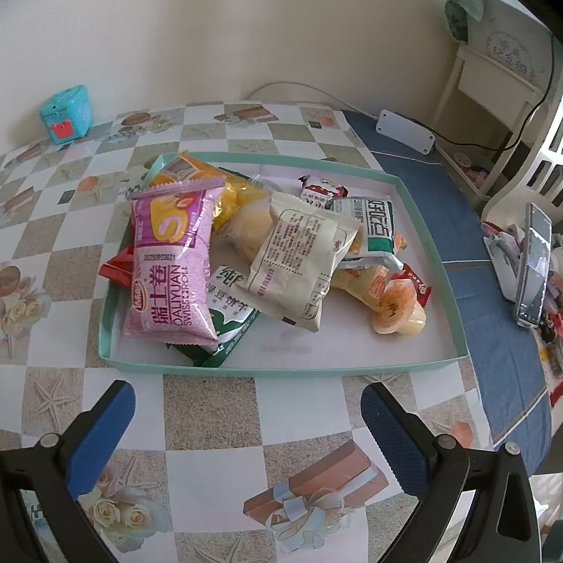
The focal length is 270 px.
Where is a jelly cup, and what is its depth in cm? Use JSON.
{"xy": [396, 308], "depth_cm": 19.0}
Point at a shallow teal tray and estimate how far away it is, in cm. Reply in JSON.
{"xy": [276, 370], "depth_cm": 17.2}
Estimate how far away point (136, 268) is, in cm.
15.0
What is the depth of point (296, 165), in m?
0.280
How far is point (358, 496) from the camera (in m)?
0.147
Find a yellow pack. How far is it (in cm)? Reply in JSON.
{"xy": [236, 191], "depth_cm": 20.3}
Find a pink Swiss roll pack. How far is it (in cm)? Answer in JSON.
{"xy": [172, 262], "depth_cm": 14.5}
